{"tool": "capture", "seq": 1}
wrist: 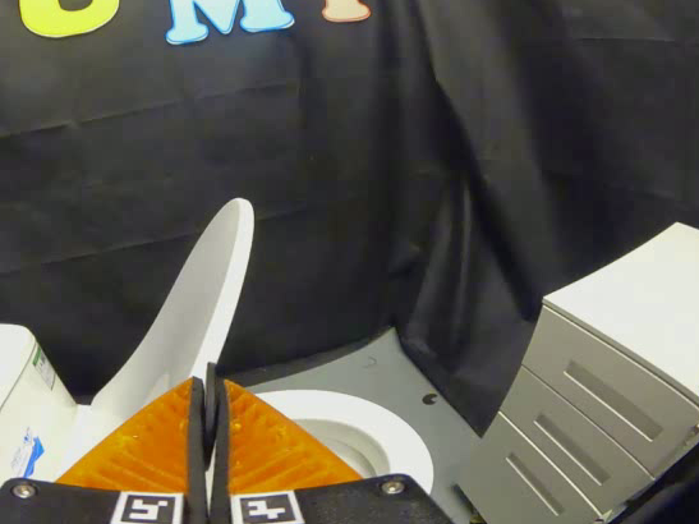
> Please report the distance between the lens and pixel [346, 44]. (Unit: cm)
112.1 centimetres
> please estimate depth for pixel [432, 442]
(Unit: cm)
103.1 centimetres
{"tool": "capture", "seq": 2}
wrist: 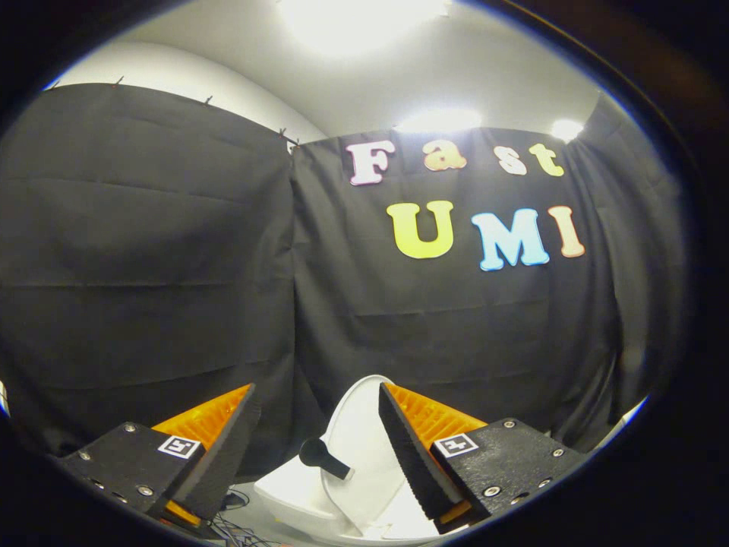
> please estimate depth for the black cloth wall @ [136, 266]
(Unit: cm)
51.5 centimetres
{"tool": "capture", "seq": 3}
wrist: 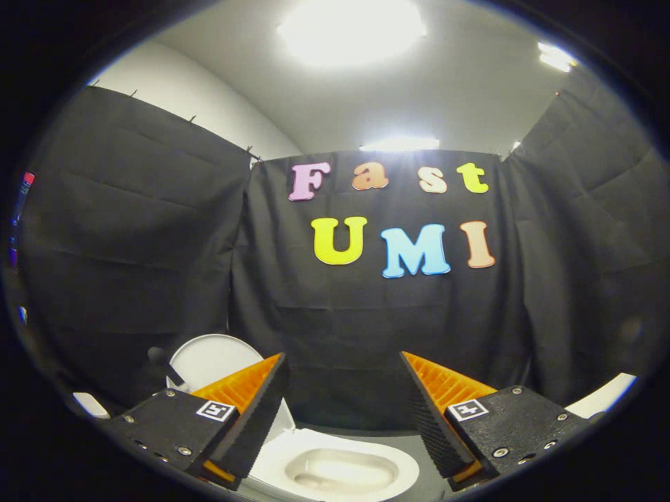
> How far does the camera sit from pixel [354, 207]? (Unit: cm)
136.9 centimetres
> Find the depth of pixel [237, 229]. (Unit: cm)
138.9 centimetres
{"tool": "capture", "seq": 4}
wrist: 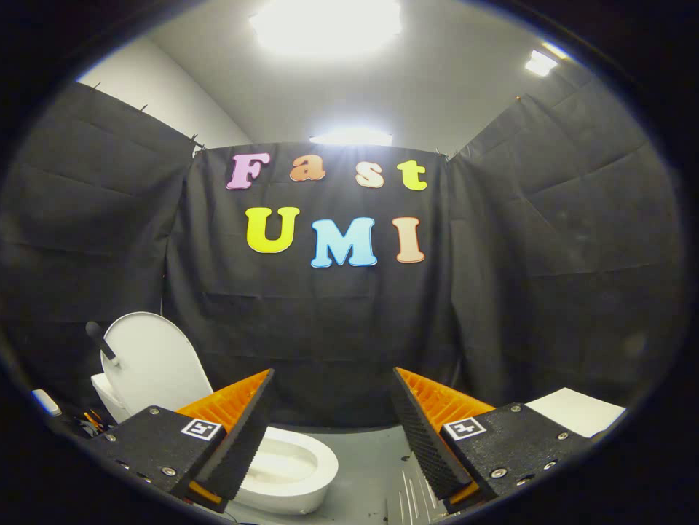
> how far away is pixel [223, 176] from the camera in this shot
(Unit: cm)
133.9 centimetres
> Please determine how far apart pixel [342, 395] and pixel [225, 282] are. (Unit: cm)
98.2 centimetres
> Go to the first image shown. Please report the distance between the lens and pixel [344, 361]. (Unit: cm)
138.2 centimetres
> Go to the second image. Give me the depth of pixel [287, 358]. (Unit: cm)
102.8 centimetres
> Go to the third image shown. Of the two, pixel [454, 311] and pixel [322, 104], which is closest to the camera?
pixel [454, 311]
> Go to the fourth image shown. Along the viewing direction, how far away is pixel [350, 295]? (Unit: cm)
127.4 centimetres
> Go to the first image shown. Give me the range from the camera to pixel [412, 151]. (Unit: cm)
132.3 centimetres
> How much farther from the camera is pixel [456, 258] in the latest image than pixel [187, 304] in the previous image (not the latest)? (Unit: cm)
25.2 centimetres
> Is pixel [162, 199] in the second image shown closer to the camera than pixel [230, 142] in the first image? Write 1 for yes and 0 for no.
1
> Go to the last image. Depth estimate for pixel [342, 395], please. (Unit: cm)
114.1 centimetres
